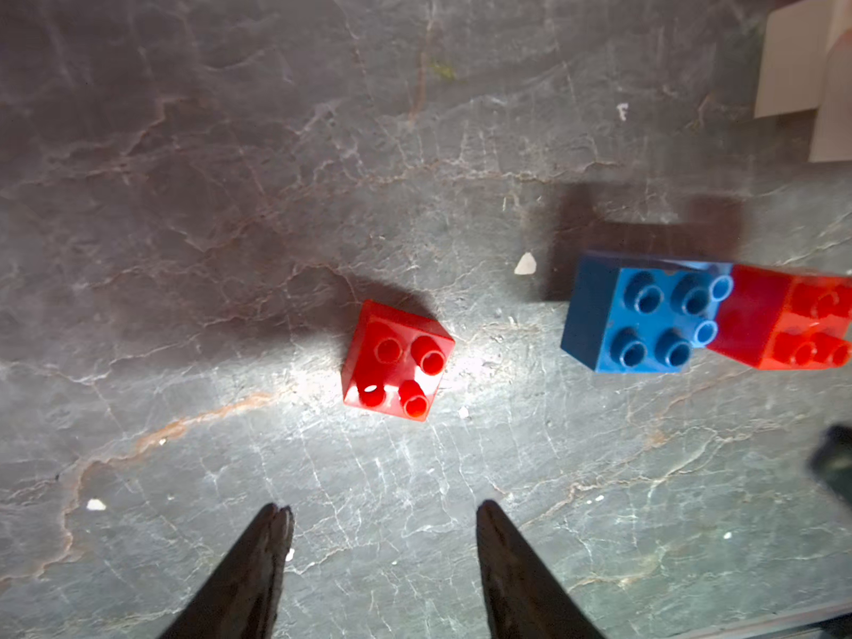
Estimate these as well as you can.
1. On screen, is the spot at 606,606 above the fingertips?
no
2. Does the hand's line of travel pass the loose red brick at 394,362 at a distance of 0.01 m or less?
no
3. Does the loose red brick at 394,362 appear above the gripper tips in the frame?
yes
